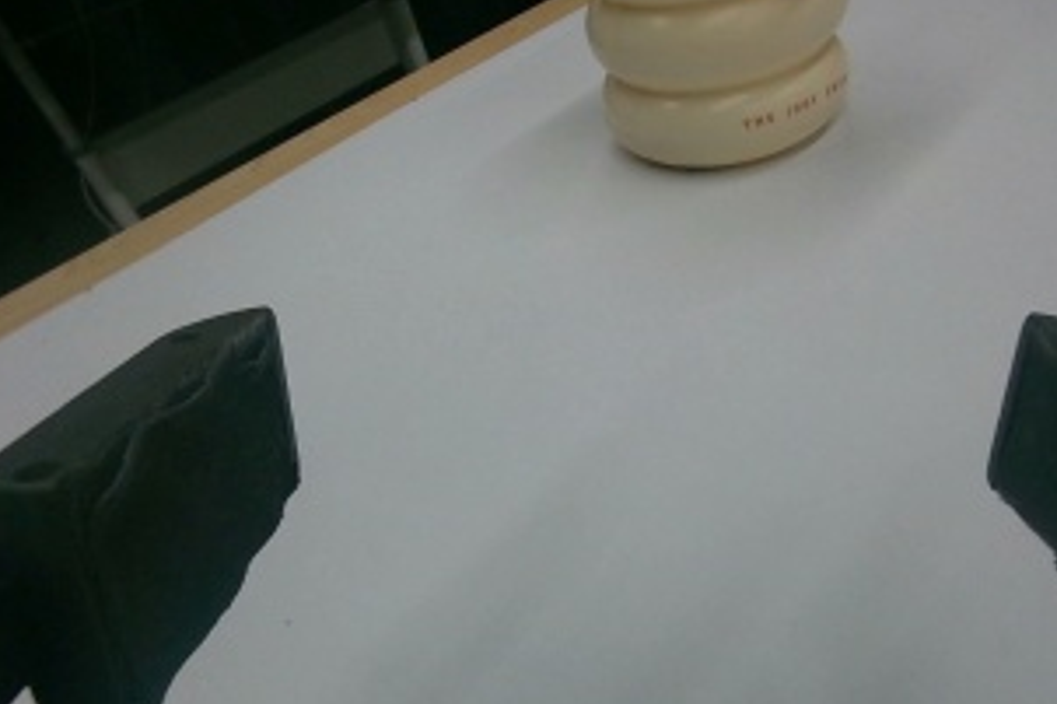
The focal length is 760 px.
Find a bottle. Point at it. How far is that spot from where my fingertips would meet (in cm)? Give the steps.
Where the fingertips would meet: pixel (657, 418), depth ≈ 11.2 cm
Bottle: pixel (719, 50), depth ≈ 27.0 cm
Ahead = object depth - fingertip depth = 27.0 - 11.2 = 15.8 cm
Right of the fingertips ≈ 3.8 cm
Down from the fingertips ≈ -12.2 cm
Total distance = √(ahead² + right² + down²) = √(15.8² + 3.8² + (-12.2)²) = 20.3 cm
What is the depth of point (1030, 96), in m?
0.302
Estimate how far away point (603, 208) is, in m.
0.305
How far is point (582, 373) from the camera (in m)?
0.234
